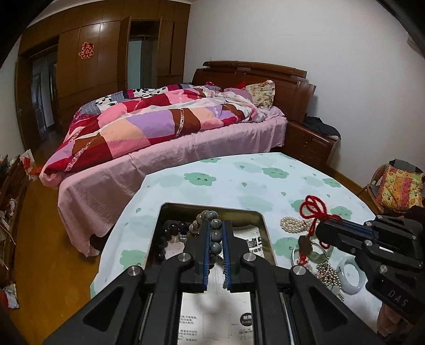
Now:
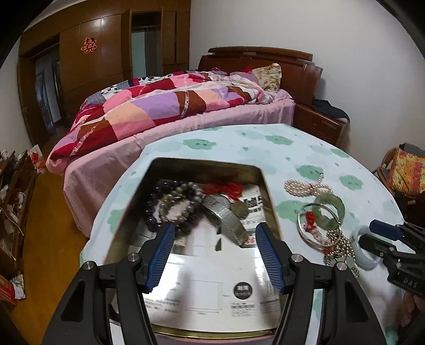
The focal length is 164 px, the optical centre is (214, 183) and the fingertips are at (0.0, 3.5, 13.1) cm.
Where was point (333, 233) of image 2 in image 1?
[322, 266]
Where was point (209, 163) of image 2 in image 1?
[214, 208]
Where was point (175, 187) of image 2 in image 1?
[182, 229]
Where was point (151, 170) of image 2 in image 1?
[160, 215]
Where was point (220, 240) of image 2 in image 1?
[226, 279]
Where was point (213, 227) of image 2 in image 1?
[219, 267]
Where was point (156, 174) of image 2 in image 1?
[163, 217]
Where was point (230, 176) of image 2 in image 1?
[232, 217]
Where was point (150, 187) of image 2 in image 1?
[159, 231]
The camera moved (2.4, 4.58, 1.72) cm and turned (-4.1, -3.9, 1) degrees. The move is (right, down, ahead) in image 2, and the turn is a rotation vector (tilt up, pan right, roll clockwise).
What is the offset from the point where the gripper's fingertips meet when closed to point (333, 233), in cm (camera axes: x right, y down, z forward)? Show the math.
Same point in image 1: (322, 266)
Lens distortion: too large to triangulate
Depth: about 17.4 cm
Right of the camera: about 16.4 cm
Down from the camera: about 6.9 cm
From the fingertips = (right, down, depth) - fingertips = (16.4, 6.9, 17.4) - (0.0, 3.5, 13.1) = (16.4, 3.4, 4.3) cm
Between the fingers? no
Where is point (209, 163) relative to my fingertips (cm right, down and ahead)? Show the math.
Same point in image 1: (214, 208)
Lens distortion: small
Corrected for the turn = (214, 208) rotated by (4.1, 3.9, -1) degrees = (225, 196)
Parallax in y = 196 - 163 = 33 px
Pixels from centre = 196 - 183 = 13 px
Depth = (focal length * move down - pixels from centre * move ahead) / parallax = (164 * 4.58 - 13 * 1.72) / 33 = (751.12 - 22.36) / 33 = 728.76 / 33 = 22.1 cm
Right of the camera = (x - centre x) * depth / focal length = (209 - 214) * 22.1 / 164 = -0.7 cm
Down from the camera = (y - centre y) * depth / focal length = (163 - 183) * 22.1 / 164 = -2.7 cm
From the fingertips = (right, down, depth) - fingertips = (-0.7, -2.7, 22.1) - (0.0, 3.5, 13.1) = (-0.7, -6.2, 9.0) cm
Between the fingers? no
